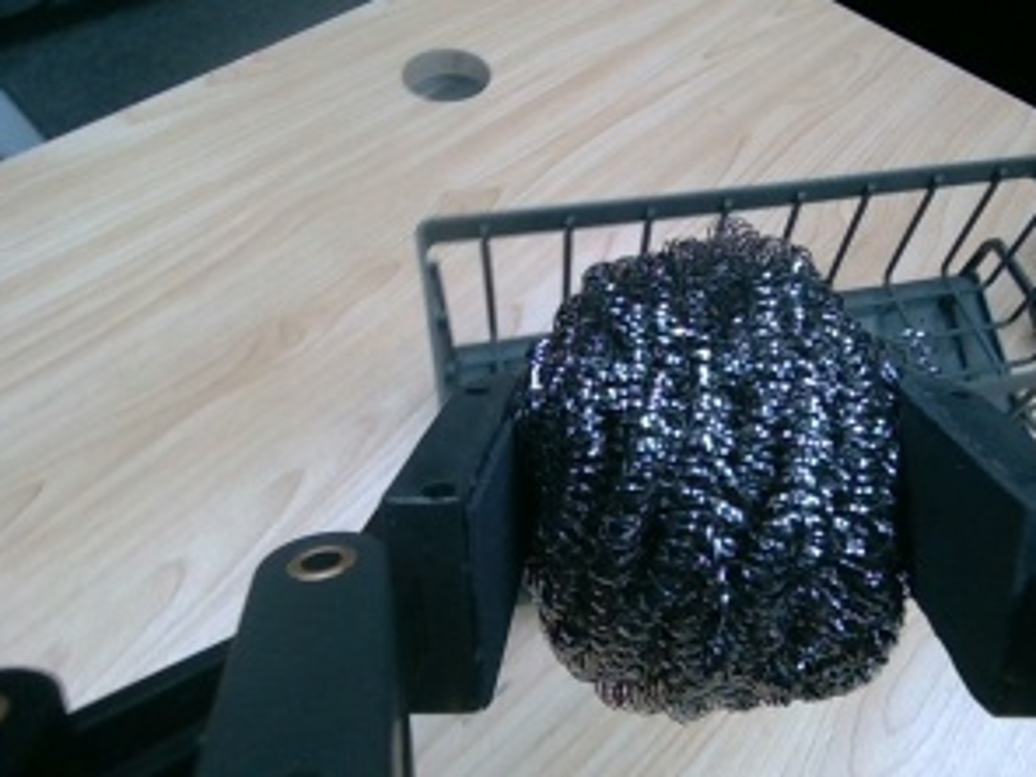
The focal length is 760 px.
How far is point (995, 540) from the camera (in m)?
0.07
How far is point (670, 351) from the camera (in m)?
0.09
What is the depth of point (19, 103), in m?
1.28
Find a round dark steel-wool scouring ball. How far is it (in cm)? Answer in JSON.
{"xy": [708, 393], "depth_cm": 8.7}
